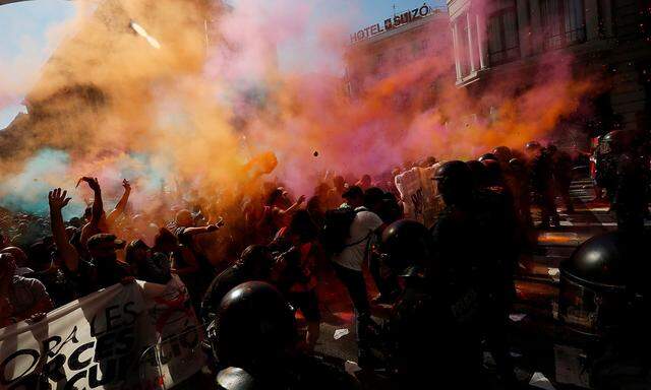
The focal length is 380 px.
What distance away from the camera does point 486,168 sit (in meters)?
4.98

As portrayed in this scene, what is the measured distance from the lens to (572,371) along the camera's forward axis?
3.34m

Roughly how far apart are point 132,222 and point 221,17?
19.5 ft

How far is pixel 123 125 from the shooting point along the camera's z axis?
1005 centimetres

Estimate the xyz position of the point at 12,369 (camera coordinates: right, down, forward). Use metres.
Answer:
(-2.47, 1.38, 2.99)

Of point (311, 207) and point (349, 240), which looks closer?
point (349, 240)

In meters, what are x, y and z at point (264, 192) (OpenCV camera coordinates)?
(-1.23, -0.05, 7.68)

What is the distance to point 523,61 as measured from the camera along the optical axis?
19.3 metres

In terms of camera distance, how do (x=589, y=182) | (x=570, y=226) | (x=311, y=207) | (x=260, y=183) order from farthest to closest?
(x=589, y=182) → (x=260, y=183) → (x=570, y=226) → (x=311, y=207)

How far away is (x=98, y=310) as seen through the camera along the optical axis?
3545mm

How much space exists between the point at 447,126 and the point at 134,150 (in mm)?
16787

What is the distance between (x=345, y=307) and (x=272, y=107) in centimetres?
842

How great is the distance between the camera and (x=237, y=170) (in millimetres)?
9758

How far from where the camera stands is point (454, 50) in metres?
24.4

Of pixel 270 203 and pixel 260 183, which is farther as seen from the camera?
pixel 260 183

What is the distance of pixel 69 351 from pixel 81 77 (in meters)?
8.75

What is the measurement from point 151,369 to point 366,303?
2.16 metres

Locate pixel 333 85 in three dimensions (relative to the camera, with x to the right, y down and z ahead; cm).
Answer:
(29, -409, 1415)

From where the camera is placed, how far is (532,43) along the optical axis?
1962 centimetres

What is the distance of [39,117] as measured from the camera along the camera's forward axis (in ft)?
41.8

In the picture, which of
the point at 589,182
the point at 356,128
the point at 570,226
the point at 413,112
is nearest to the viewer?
the point at 570,226

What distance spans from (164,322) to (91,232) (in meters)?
1.73
